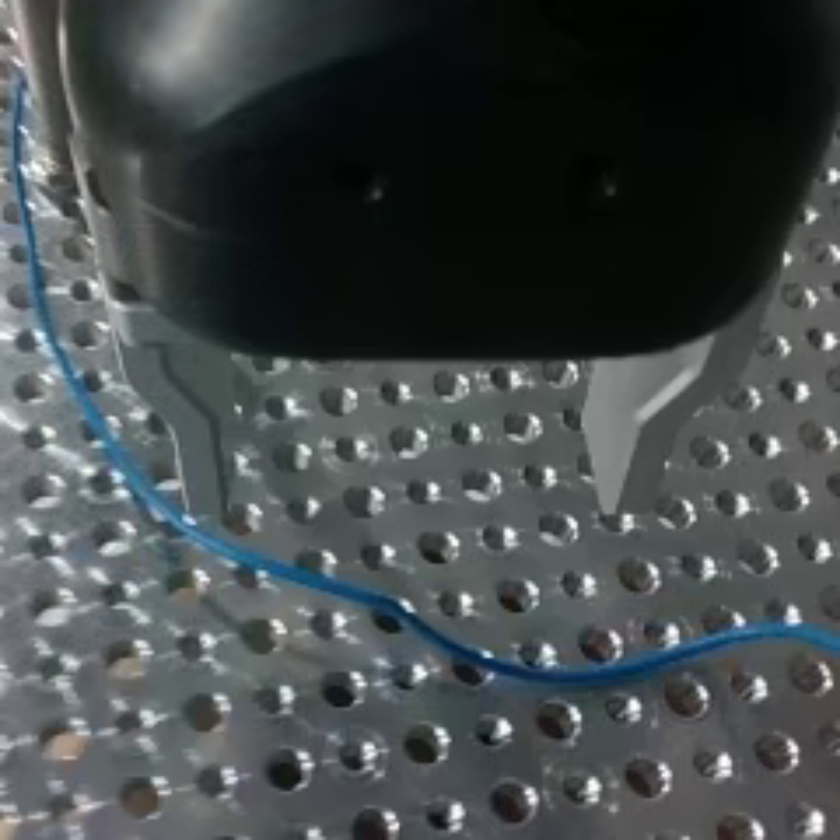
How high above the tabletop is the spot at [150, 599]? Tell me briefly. It's 0.0 centimetres up.
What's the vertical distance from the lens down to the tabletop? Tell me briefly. It's 21.4 centimetres up.
